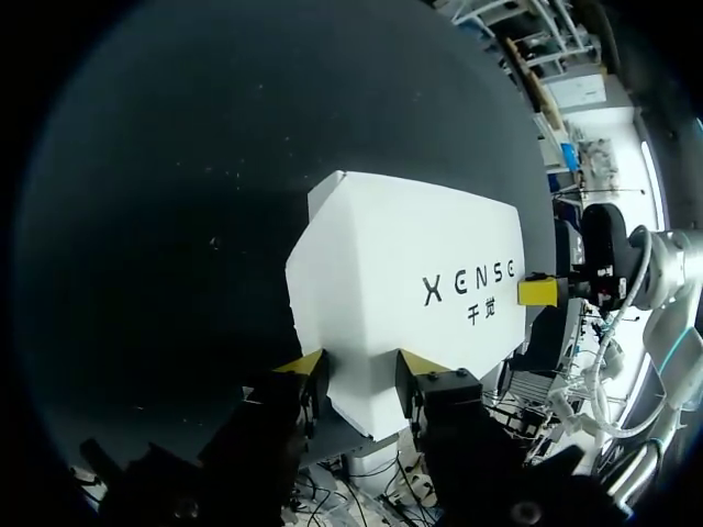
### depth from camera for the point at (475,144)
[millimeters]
227 millimeters.

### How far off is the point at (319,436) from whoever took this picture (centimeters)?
13.2 centimeters.

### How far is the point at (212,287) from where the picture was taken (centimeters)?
10.0 centimeters.

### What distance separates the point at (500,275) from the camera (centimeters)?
16.9 centimeters.

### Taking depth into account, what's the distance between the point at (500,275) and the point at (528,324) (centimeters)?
28.2 centimeters.

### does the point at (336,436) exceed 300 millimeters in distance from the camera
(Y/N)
N.

